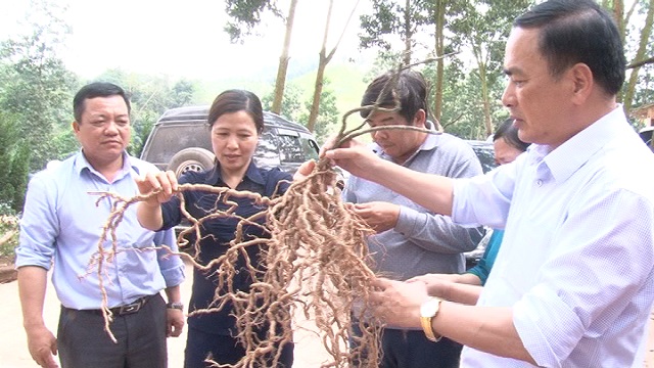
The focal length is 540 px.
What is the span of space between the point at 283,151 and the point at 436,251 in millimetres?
5008

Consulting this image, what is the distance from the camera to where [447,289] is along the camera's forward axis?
1.57 meters

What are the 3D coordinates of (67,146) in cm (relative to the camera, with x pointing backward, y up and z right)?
(-1814, 124, -864)

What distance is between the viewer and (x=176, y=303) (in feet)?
7.35

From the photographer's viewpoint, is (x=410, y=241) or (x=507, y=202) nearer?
(x=507, y=202)

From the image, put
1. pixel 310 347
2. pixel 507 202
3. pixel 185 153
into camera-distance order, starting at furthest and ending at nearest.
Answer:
pixel 185 153, pixel 310 347, pixel 507 202

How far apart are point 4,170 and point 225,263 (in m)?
7.70

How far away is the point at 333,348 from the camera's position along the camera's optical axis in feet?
3.98

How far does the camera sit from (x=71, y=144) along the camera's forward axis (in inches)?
725

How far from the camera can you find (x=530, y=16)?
110 cm

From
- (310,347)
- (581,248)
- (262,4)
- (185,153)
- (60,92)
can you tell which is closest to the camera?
(581,248)

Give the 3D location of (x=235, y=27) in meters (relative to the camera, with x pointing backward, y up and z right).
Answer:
(-10.73, 3.09, -1.80)

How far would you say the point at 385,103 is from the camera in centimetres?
179

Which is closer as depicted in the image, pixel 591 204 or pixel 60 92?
pixel 591 204

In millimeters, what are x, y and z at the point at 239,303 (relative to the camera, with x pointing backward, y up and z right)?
(-1538, -337, -247)

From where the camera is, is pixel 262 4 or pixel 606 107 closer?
pixel 606 107

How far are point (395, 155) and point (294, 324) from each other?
79 cm

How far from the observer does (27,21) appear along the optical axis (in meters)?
14.6

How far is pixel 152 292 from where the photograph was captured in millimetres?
2014

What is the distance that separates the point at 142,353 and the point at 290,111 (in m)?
32.3

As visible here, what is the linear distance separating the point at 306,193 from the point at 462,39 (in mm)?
13384

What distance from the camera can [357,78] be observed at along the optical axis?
171 ft

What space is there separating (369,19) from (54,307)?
11.0m
